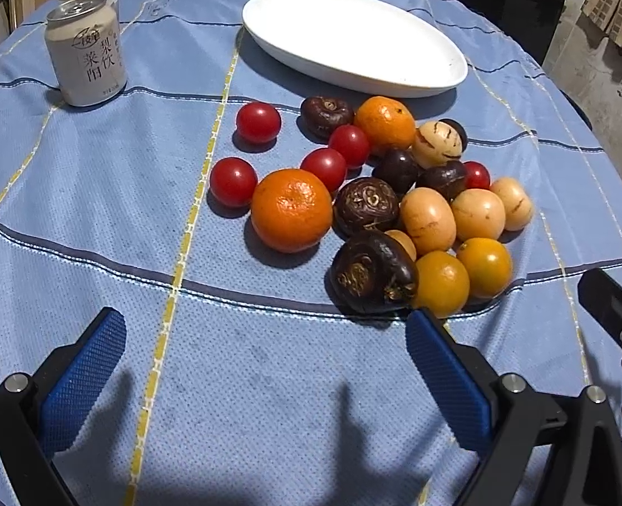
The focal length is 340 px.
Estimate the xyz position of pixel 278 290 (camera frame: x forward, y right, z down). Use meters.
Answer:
(0.186, -0.018, 0.020)

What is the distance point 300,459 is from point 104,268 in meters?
0.147

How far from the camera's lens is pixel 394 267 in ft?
0.534

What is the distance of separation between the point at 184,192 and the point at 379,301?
0.445 feet

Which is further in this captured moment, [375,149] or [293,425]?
[375,149]

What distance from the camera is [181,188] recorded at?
207 millimetres

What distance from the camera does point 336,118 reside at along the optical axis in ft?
0.775

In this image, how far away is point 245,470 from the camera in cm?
13.6

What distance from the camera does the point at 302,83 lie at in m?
0.285

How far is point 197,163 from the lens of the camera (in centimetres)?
22.0

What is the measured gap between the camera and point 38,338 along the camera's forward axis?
0.456 feet

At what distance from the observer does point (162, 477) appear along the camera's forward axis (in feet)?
0.408

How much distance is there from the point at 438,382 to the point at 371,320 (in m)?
0.095

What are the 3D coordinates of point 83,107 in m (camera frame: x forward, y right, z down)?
(0.229, -0.195, -0.124)

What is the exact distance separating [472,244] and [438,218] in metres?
0.029

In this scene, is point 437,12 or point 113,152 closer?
point 113,152

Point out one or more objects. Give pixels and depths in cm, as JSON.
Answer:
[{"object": "empty white oval plate", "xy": [354, 42], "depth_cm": 34.5}, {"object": "white drink can", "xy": [87, 53], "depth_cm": 18.7}]

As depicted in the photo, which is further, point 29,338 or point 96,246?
point 96,246
